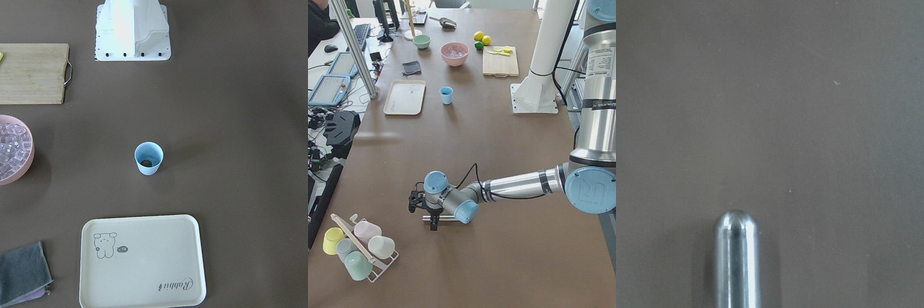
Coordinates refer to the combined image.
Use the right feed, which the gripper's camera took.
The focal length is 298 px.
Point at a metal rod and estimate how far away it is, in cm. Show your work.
Pixel: (738, 256)
Opposite edges: (714, 260), (759, 259)
Size in pixels = sqrt((759 - 714)**2 + (260 - 259)**2) = 45 px
Real size ~ 2.4 cm
Distance from the camera = focal length * real size / size in pixels = 298 * 2.4 / 45 = 15.9 cm
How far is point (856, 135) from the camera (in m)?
0.17
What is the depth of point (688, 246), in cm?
16.7
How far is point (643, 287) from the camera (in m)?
0.17
